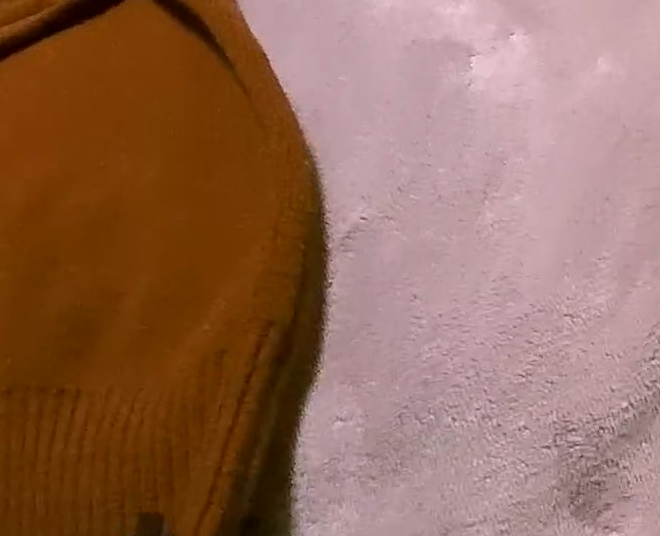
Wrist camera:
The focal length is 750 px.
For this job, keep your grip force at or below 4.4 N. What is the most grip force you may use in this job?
4.4 N
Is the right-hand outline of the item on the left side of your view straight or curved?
Curved, bulging outward
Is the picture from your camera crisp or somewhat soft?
Somewhat soft and blurry
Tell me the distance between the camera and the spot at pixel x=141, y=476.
approx. 15.6 cm
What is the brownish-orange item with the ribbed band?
A knitted garment, like a sweater
